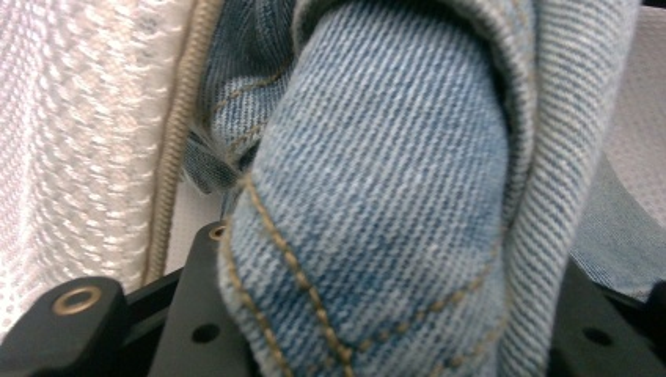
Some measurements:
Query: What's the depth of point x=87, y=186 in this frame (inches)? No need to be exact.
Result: 4
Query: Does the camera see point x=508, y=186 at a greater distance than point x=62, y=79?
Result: no
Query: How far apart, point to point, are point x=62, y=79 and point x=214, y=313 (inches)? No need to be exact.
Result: 3
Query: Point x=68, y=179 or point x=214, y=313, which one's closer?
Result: point x=214, y=313
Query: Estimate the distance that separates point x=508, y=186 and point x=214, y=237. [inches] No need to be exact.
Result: 3
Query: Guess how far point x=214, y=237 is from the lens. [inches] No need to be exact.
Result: 3
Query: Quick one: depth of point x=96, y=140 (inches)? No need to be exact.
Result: 4
